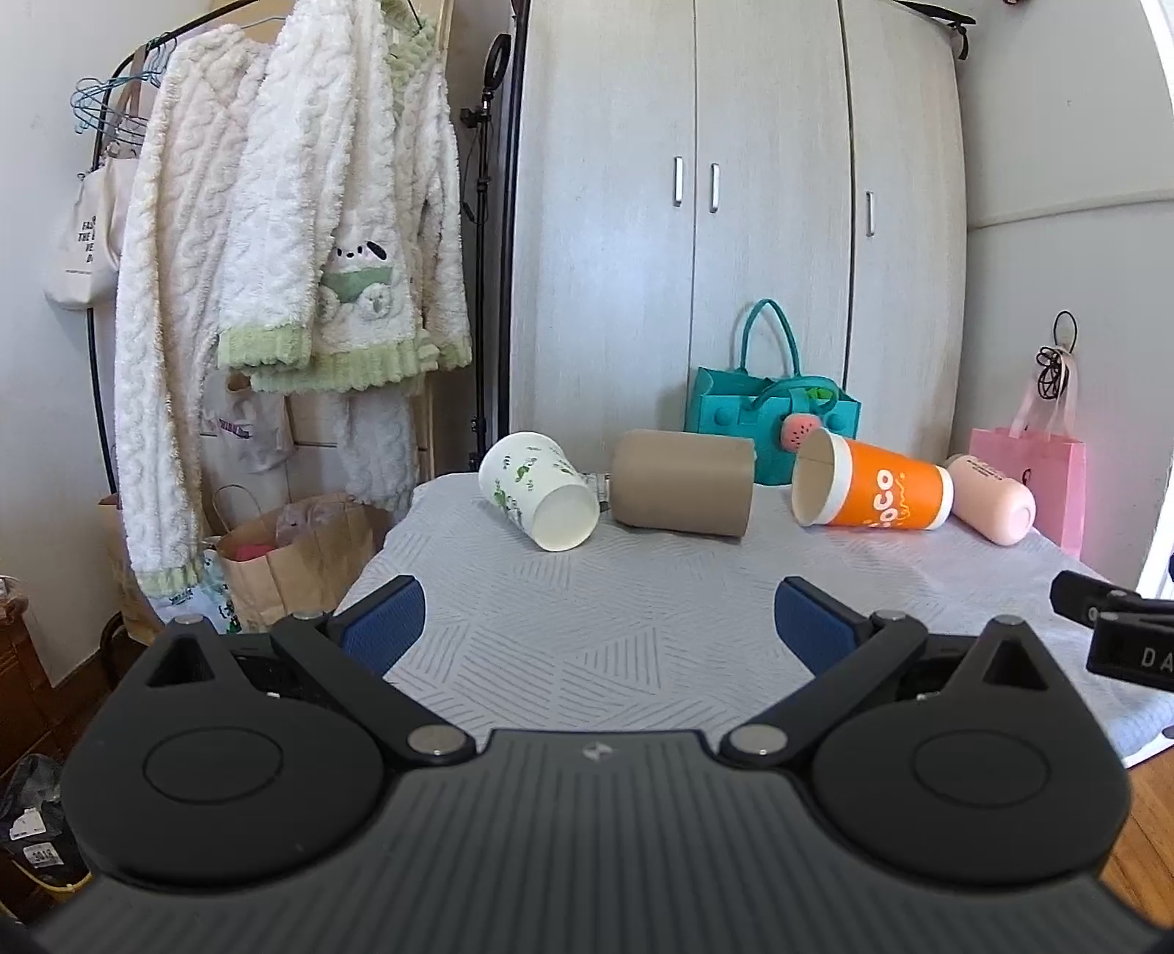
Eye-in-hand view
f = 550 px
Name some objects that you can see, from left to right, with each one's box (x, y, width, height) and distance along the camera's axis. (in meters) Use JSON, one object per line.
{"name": "white tote bag", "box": [205, 373, 89, 100], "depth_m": 1.042}
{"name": "brown paper bag", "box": [217, 495, 167, 137], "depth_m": 0.869}
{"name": "white paper cup", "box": [479, 432, 121, 120], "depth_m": 0.379}
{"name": "white wardrobe", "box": [509, 0, 457, 470], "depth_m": 0.933}
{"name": "brown cylinder", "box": [610, 430, 146, 108], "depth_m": 0.389}
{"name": "teal handbag", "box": [685, 299, 176, 187], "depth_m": 0.855}
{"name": "orange paper cup", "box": [792, 429, 161, 101], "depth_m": 0.396}
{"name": "pink bottle", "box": [947, 455, 89, 91], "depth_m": 0.390}
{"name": "pink gift bag", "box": [969, 349, 118, 209], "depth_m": 0.729}

